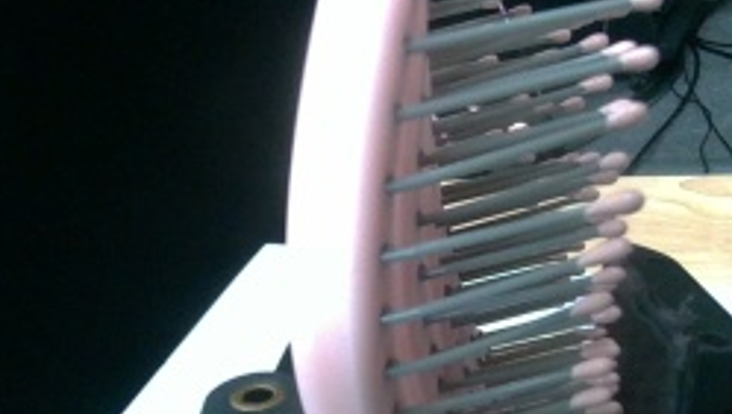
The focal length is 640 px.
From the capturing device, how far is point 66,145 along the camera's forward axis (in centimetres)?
105.8

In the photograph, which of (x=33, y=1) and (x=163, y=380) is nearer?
(x=163, y=380)

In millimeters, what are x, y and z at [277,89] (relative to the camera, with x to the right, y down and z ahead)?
(-165, -223, 1280)

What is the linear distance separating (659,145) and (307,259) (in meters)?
1.39

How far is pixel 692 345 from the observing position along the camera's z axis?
6.8 cm

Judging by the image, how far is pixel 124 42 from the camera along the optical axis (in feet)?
3.61

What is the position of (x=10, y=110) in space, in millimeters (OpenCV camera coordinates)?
(-515, -138, 1007)

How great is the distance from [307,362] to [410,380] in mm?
11

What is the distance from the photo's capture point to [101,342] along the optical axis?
110.5cm

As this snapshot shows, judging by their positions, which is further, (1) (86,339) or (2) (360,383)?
(1) (86,339)

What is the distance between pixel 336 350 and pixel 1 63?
1.09m

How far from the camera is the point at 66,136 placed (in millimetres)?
1057

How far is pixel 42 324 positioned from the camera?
1048 mm

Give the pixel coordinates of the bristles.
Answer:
(521, 274)

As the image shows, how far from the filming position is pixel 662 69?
4.743 feet

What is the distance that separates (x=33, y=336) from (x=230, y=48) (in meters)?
0.59

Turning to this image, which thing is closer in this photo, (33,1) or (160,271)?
(33,1)

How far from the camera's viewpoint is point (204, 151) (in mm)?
1196
